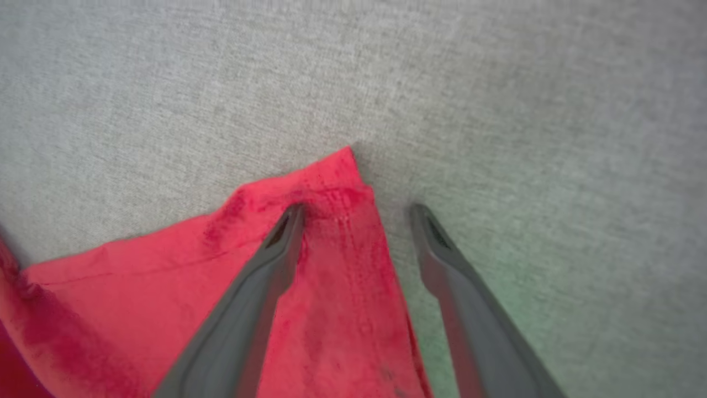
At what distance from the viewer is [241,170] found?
10.5 cm

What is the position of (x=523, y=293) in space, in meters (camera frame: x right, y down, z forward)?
(0.058, 0.033, 0.089)

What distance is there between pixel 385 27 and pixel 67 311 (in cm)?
22.6

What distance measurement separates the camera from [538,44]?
0.080 m

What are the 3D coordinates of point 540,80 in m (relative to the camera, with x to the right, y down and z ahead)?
(0.058, -0.036, 0.081)

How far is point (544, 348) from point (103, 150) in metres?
0.199

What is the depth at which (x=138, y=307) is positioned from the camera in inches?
5.19

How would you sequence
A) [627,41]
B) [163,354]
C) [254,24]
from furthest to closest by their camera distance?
[163,354] → [254,24] → [627,41]

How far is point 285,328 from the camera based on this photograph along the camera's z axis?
11.3cm

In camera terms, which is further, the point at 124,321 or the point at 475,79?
the point at 124,321

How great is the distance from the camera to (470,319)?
2.45 inches

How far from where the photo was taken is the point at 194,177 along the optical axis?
110 millimetres

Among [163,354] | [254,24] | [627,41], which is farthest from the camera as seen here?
[163,354]

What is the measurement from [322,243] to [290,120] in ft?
0.158

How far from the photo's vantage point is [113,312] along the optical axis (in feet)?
0.450

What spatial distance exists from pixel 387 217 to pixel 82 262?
16.3 cm

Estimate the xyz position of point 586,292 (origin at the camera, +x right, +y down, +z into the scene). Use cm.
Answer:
(7.7, 3.2, 8.5)

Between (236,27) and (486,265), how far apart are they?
0.125 metres

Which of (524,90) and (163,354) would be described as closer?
(524,90)

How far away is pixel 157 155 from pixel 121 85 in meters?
0.036

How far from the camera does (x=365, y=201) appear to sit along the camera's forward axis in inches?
3.76

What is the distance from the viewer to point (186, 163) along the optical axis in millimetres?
110

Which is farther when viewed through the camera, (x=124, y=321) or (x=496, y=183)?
(x=124, y=321)
